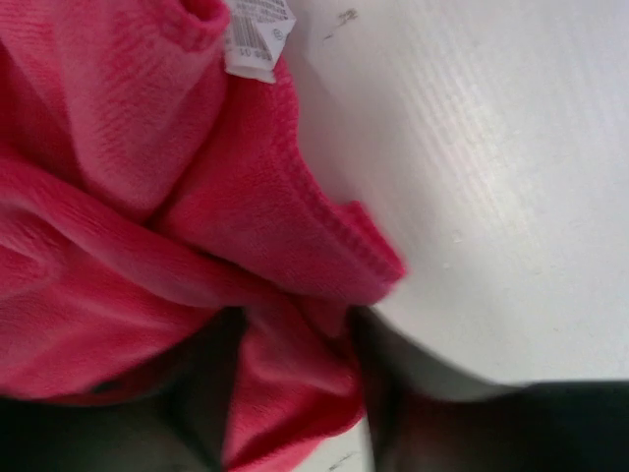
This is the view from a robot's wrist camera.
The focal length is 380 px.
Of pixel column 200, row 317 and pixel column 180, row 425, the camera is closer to pixel column 180, row 425.
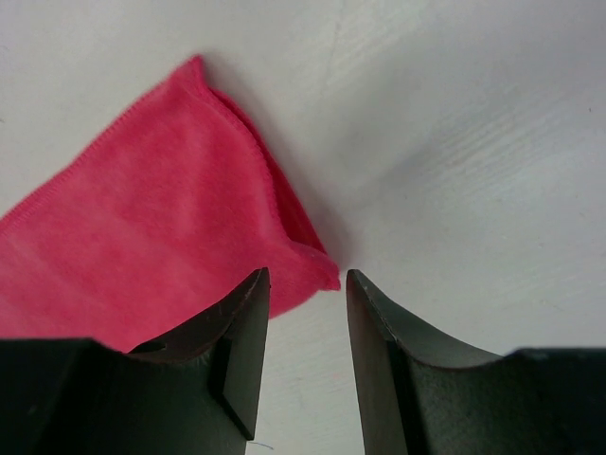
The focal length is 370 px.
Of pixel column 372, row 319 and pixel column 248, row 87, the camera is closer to pixel column 372, row 319.
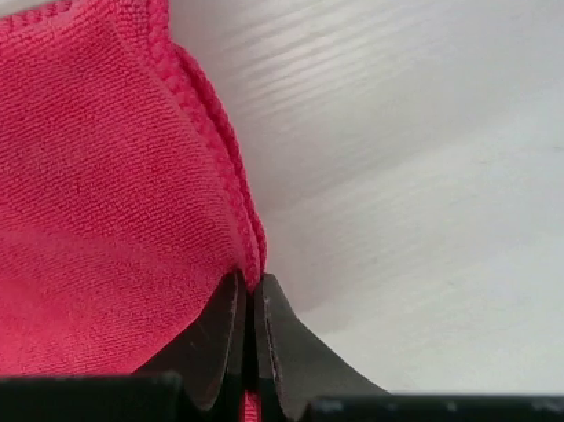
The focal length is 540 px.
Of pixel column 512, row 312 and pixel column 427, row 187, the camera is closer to pixel column 427, row 187.
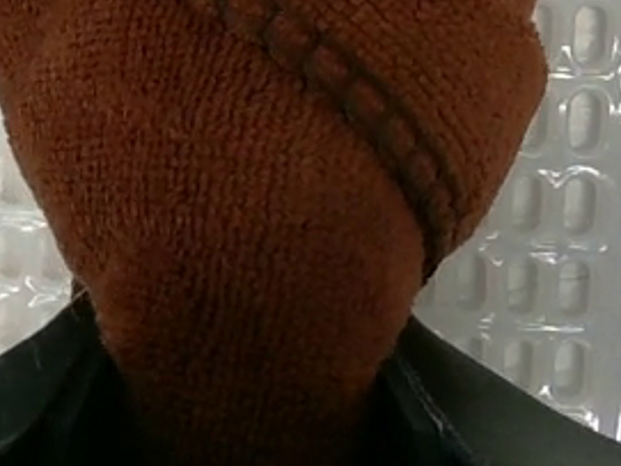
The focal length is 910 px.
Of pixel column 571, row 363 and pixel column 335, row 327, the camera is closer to pixel column 335, row 327.
